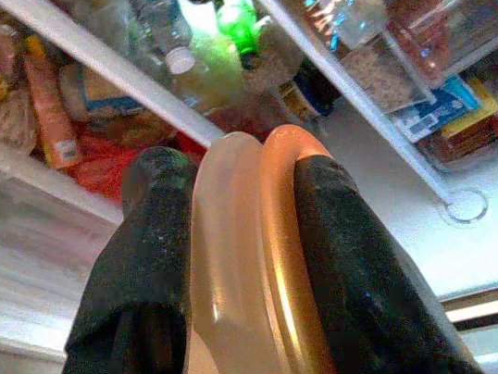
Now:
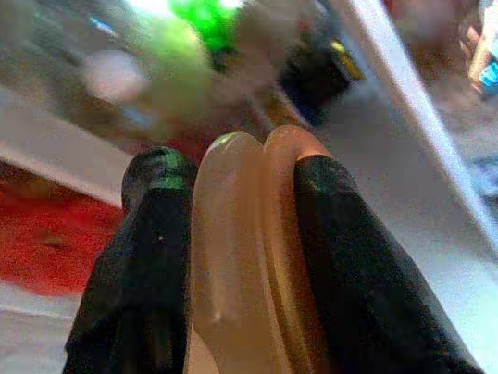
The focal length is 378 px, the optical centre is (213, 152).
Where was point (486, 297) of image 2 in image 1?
[436, 232]
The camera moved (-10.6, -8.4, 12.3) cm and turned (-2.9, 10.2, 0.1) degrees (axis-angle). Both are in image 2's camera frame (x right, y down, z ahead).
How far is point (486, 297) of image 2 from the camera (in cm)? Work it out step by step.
Match in image 1: (436, 232)
Lens distortion: small
Corrected for the turn = (436, 232) rotated by (2.9, -10.2, -0.1) degrees = (352, 206)
Parallax in x = 352 - 486 = -134 px
Pixels from centre = 352 - 213 = 139 px
Depth = (focal length * move right - pixels from centre * move ahead) / parallax = (378 * (-10.6) - 139 * 12.3) / (-134) = (-4006.8 - 1709.7) / (-134) = -5716.5 / (-134) = 42.7 cm
